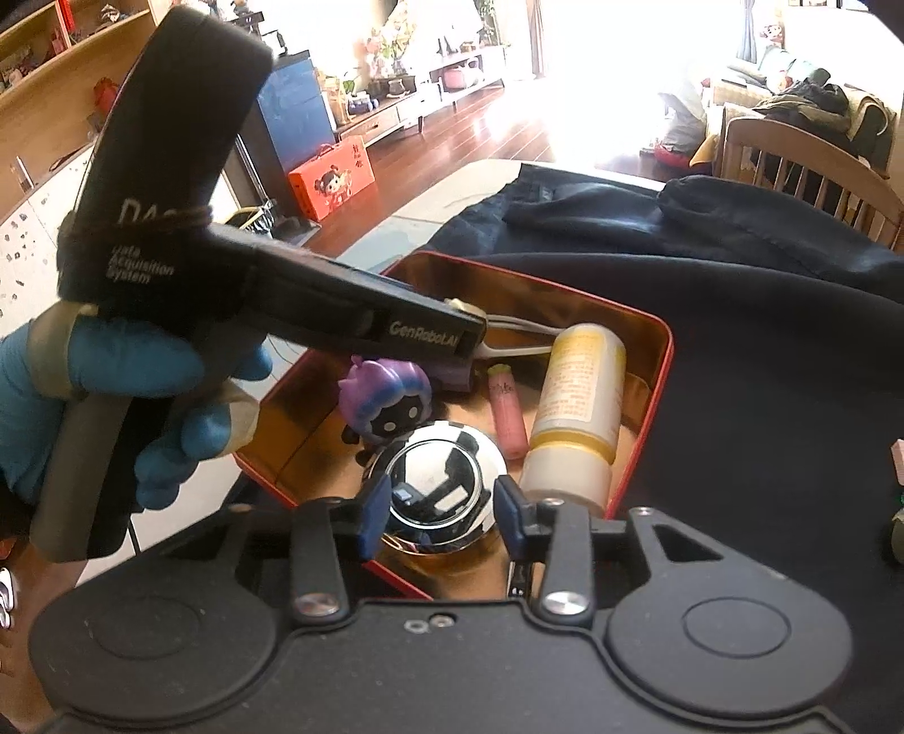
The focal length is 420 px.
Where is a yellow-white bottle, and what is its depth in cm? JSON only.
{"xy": [582, 396], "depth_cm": 19.7}
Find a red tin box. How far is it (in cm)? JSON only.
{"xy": [649, 327], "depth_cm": 21.1}
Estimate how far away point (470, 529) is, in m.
0.163
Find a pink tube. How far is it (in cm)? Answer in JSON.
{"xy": [508, 418], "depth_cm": 22.9}
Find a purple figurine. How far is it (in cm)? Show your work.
Position in the image: (390, 400)
Edges: (338, 400), (431, 407)
Apparent size = sqrt((431 - 338)**2 + (407 - 400)**2) = 93 px
Physical size ~ 5.1 cm
Distance from the camera = focal length * physical size / apparent size = 420 * 5.1 / 93 = 23.0 cm
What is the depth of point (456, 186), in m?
0.461
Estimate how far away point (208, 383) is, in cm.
11.8
